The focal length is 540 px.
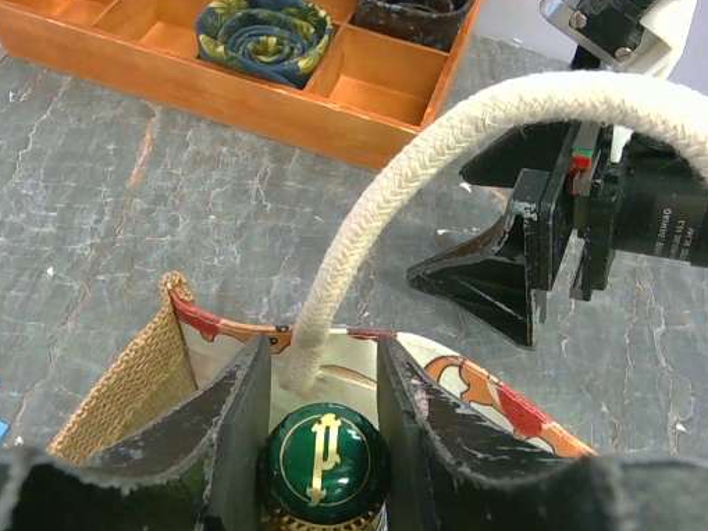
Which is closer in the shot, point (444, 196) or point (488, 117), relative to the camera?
point (488, 117)

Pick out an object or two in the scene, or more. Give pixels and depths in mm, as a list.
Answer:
- cap (322, 448): 106 mm

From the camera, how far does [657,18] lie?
18.3cm

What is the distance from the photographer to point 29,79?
1.364 feet

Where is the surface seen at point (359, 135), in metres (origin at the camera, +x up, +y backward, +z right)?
(0.090, -0.378, 0.003)

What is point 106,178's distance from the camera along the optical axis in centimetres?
37.3

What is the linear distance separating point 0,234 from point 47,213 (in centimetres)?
3.1

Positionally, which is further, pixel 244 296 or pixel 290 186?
pixel 290 186

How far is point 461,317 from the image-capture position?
344mm

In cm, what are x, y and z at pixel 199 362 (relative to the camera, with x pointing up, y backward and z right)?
(-3.4, -18.8, -5.4)

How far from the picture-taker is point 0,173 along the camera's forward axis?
36.5 cm

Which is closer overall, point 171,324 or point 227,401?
point 227,401

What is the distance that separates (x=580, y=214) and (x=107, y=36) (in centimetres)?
33.8

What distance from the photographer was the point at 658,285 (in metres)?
0.374

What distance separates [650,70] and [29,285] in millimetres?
339

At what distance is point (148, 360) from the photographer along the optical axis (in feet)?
0.527

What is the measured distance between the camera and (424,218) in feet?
1.261
